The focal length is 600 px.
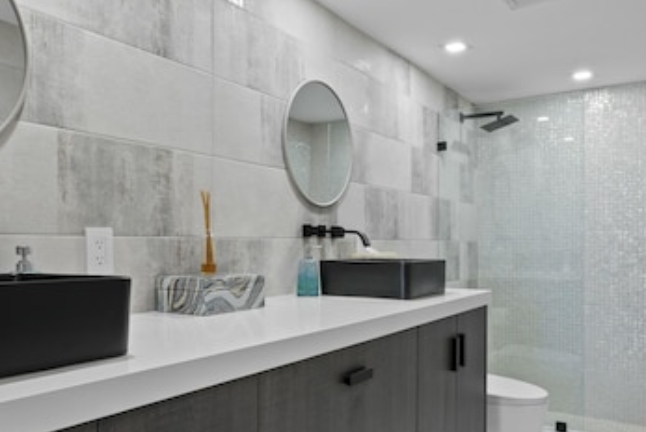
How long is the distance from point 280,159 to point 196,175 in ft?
1.47

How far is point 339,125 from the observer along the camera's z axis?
2596 millimetres

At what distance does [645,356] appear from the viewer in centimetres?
338

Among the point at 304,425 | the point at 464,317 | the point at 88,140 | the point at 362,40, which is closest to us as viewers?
the point at 304,425

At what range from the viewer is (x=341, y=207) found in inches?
102

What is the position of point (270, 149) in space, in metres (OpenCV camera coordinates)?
(-0.19, -0.24, 2.17)

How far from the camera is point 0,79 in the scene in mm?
1337

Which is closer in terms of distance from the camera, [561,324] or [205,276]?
[205,276]

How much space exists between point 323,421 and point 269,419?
20cm

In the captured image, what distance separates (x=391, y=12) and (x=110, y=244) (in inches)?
65.5

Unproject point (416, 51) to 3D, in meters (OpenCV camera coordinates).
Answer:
(0.47, -0.84, 3.09)

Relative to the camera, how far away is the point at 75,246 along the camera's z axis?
1.47m

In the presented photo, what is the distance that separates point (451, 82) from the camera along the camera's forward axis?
363 centimetres

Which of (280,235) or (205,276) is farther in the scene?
(280,235)

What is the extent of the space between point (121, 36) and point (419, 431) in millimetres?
1425

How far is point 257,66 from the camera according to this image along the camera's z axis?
2132 mm

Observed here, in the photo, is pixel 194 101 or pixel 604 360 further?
pixel 604 360

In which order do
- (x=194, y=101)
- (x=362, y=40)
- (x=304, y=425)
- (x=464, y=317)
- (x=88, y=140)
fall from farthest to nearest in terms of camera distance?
(x=362, y=40) > (x=464, y=317) > (x=194, y=101) > (x=88, y=140) > (x=304, y=425)

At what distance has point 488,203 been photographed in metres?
3.77

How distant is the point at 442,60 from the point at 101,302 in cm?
267

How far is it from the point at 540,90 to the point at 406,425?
105 inches

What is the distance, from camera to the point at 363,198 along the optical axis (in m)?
2.75

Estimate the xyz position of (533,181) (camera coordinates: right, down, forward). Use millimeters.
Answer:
(1272, -203, 3644)
